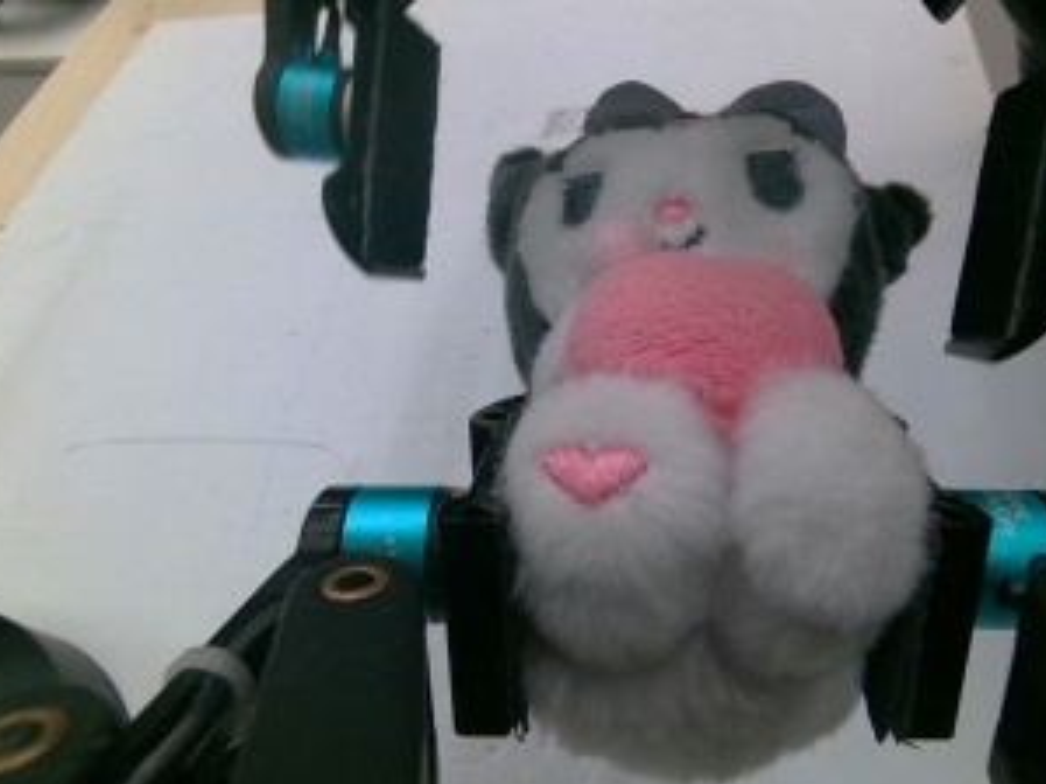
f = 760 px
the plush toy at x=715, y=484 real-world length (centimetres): 7.6
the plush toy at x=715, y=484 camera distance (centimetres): 6.8
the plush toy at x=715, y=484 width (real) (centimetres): 3.8
